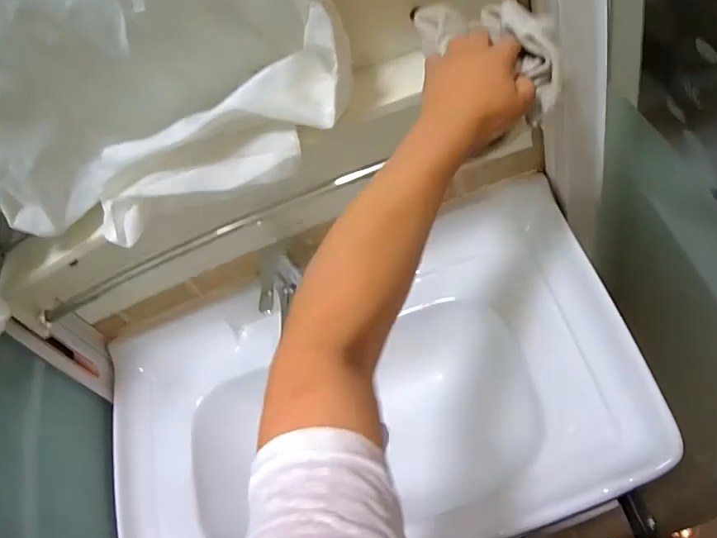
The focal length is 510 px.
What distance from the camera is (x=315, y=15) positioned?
15.46 inches

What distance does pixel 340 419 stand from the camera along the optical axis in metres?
0.30

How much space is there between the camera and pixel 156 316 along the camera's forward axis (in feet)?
2.62

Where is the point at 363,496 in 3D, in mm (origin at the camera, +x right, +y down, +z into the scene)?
(-1, 122, 255)

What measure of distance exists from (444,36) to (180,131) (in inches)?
10.73

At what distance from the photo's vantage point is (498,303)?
72.4cm

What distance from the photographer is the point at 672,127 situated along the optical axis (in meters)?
0.43

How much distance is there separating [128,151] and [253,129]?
0.14m

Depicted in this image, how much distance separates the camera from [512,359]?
67.7cm

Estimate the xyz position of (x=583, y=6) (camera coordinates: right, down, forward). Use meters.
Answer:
(0.232, -0.292, 0.459)

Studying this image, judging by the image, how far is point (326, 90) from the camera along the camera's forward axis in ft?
1.58

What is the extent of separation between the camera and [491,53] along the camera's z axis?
0.41 metres

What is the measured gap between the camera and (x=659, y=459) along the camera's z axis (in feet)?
1.60

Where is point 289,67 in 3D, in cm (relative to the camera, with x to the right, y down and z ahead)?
(-7.3, -19.2, 46.1)
